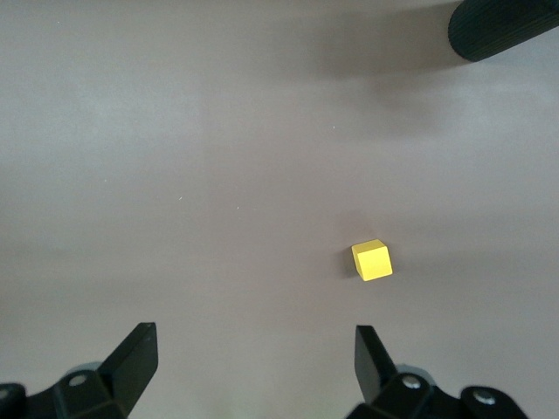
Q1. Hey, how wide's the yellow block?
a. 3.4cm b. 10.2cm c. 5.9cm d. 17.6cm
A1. c

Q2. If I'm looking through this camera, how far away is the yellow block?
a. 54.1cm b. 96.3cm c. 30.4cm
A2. a

